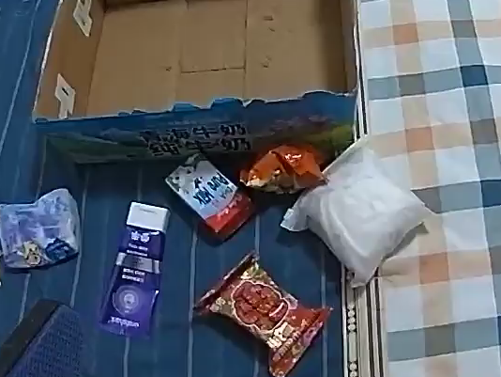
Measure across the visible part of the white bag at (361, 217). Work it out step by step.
True size ≈ 9.3 cm
Edge pixels: (324, 182), (395, 248)
Apparent size = √((395 − 324)² + (248 − 182)²) = 97 px
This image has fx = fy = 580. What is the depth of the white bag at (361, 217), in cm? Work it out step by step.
Depth = focal length × true size ÷ apparent size = 580 × 9.3 ÷ 97 = 55.6 cm
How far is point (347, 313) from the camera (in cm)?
55.2
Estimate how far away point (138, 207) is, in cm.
59.5
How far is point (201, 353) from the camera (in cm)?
53.8
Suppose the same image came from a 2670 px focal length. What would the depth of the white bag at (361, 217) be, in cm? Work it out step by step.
Depth = focal length × true size ÷ apparent size = 2670 × 9.3 ÷ 97 = 256.0 cm
